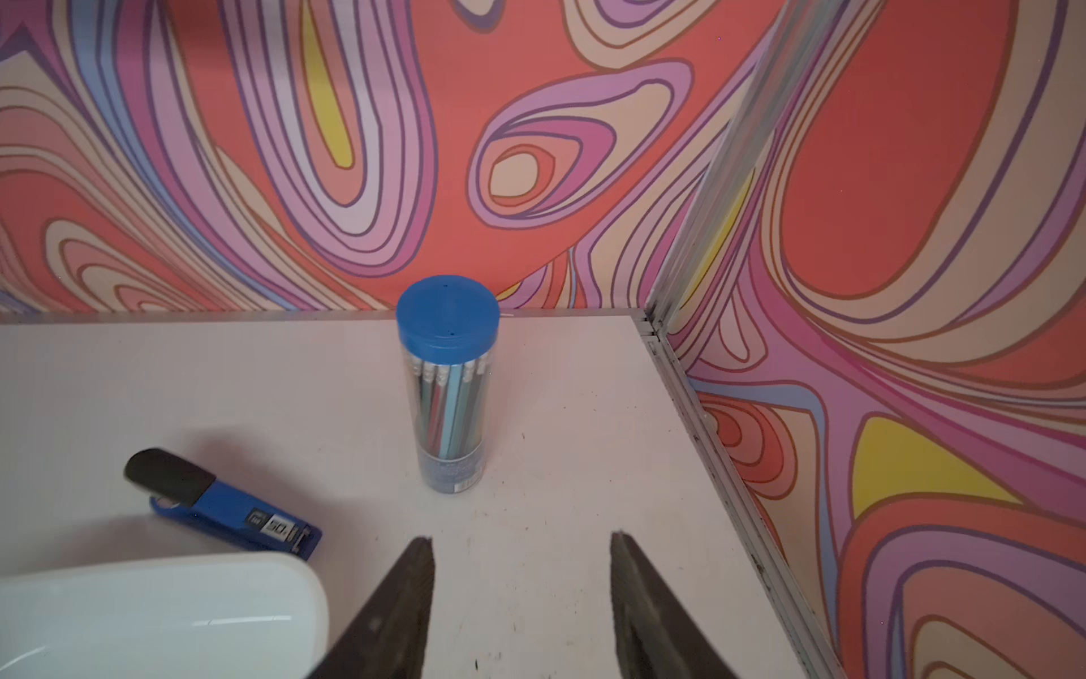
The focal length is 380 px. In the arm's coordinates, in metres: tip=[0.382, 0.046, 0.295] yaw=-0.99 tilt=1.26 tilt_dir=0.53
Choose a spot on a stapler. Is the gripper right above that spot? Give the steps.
Stapler: at (224, 505)
Where the gripper would land: below the image
Offset right in the image ≈ -0.207 m
Offset up in the image ≈ 0.095 m
Image right, in the arm's axes = (cos(yaw), sin(yaw)) = (cos(-0.99), sin(-0.99)) = (0.549, -0.836)
Image up, in the arm's axes = (-sin(yaw), cos(yaw)) = (0.836, 0.549)
Move = offset right · image right + offset up · image up = -0.207 · (0.549, -0.836) + 0.095 · (0.836, 0.549) = (-0.034, 0.225) m
New position = tip + move = (0.382, 0.046) + (-0.034, 0.225) = (0.348, 0.271) m
Length of the move = √((-0.034)² + 0.225²) = 0.228 m
Lined up (within 0.02 m)? 0.228 ≥ 0.02, so no
